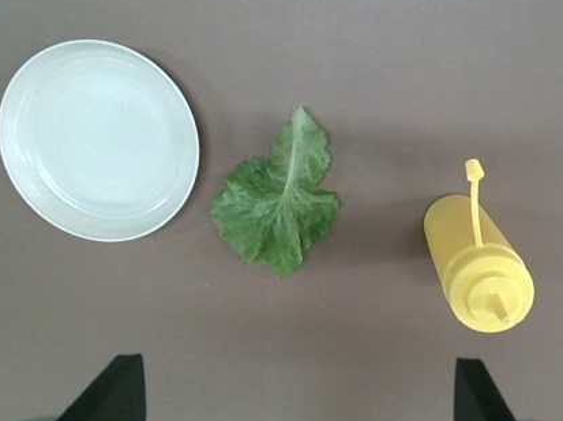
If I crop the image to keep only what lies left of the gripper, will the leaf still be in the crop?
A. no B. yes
B
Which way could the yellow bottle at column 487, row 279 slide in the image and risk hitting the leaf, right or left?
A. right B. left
B
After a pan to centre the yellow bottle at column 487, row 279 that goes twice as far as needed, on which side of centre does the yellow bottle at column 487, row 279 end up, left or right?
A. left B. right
A
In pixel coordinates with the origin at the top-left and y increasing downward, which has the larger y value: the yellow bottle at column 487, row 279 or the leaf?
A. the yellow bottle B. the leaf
A
